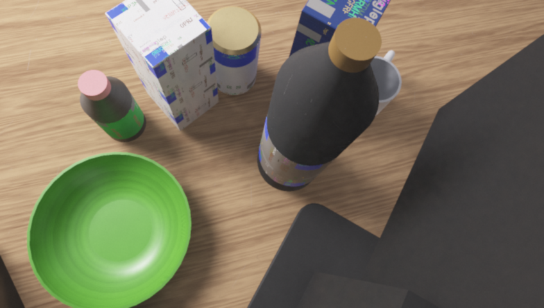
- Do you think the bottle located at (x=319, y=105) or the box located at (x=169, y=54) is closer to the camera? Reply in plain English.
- Should be the bottle.
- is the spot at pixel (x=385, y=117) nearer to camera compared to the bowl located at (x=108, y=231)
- no
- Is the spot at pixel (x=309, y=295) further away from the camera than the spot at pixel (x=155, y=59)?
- yes
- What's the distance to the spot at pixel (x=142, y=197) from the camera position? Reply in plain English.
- Approximately 49.2 cm.
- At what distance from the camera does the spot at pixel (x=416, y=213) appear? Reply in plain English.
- About 34.5 cm from the camera.
